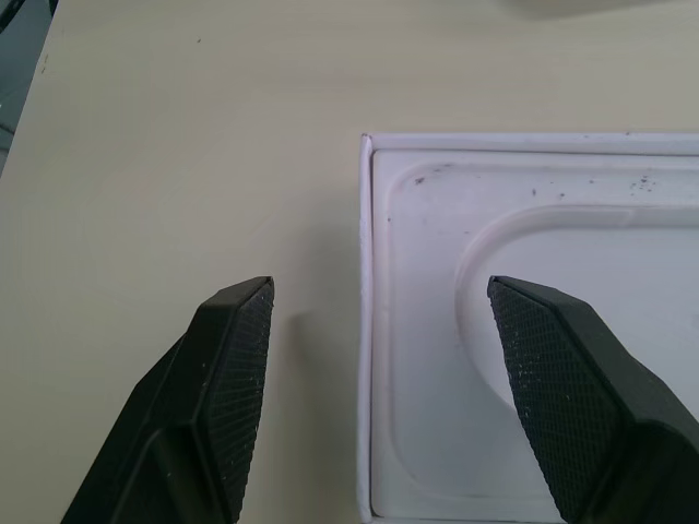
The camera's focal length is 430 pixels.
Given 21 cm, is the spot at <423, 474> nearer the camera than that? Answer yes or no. Yes
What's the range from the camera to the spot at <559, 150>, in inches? Looks like 4.7 in.
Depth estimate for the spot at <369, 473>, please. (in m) Roughly 0.090 m from the viewpoint.
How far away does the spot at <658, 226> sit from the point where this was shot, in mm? Maybe 122 mm.
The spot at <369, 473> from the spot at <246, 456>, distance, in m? About 0.029 m.
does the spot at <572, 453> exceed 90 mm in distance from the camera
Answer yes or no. No
